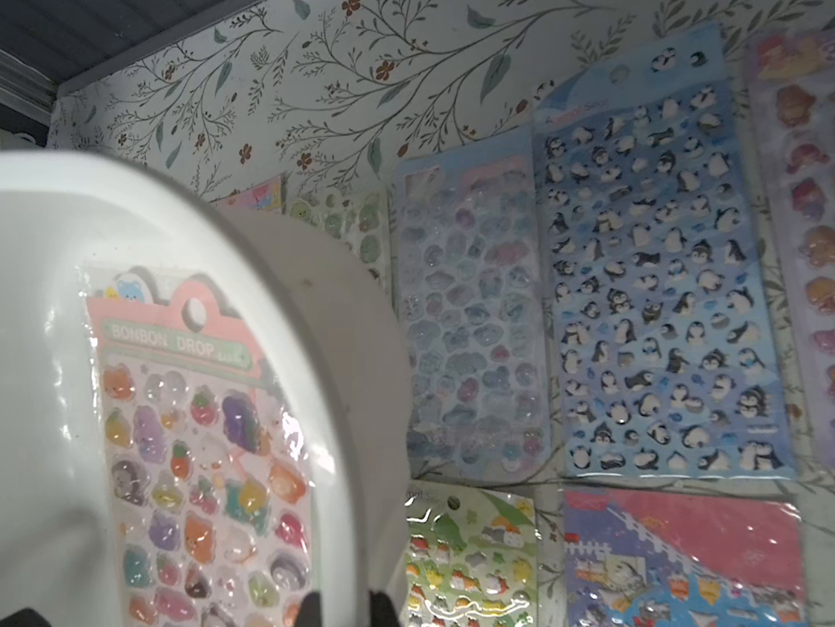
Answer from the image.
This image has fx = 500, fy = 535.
Along its longest axis, the blue penguin sheet @ (670,385) measures 21.9 cm.
In this image, the depth of the blue penguin sheet @ (670,385) is roughly 25.3 cm.
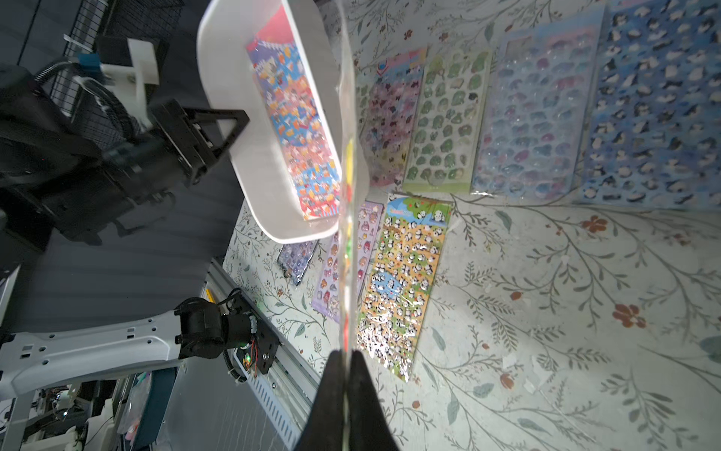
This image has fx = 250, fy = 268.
Along its longest axis, the green animal sticker sheet @ (451,100) measures 19.6 cm.
In this image, the depth of the green animal sticker sheet @ (451,100) is roughly 35.8 cm.
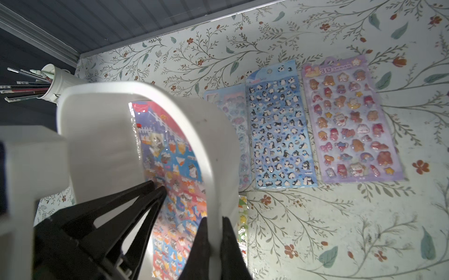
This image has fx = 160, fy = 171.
In this image, the depth of the blue penguin sheet @ (284,166) is roughly 27.2 cm.
